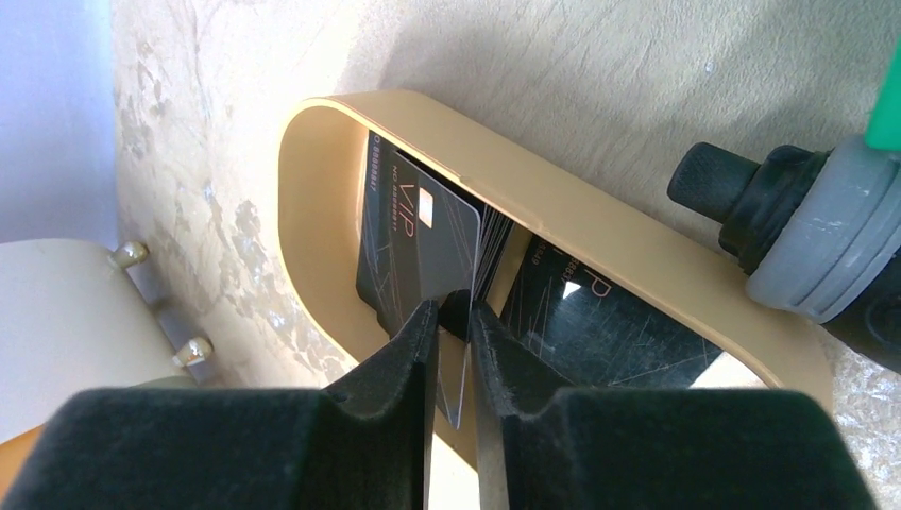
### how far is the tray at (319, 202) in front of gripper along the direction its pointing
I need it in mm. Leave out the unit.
58

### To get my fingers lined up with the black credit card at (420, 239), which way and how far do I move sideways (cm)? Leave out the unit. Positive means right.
-1.2

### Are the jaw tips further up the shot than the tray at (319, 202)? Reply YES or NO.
NO

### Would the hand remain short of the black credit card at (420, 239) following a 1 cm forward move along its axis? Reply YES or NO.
YES

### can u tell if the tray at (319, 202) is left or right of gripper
left

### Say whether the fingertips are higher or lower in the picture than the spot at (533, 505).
higher

